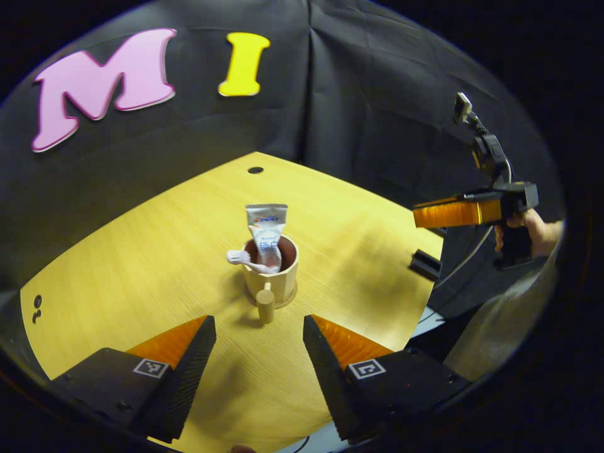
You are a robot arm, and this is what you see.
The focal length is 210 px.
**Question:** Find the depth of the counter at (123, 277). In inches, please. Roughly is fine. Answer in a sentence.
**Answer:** The counter at (123, 277) sits 11 in from the camera.

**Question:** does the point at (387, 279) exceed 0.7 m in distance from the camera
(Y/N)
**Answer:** N.

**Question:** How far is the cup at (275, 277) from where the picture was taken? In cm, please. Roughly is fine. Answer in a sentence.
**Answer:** The cup at (275, 277) lies at roughly 22 cm from the camera.

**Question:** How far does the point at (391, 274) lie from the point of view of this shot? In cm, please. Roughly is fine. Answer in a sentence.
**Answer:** In camera coordinates, the point at (391, 274) has a depth of 36 cm.

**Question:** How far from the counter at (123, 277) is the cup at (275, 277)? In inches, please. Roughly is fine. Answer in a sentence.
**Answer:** Taking depth into account, the cup at (275, 277) and the counter at (123, 277) are 13 in apart.

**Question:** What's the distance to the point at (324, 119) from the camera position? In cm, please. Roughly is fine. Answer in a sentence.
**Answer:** The depth of the point at (324, 119) is 78 cm.

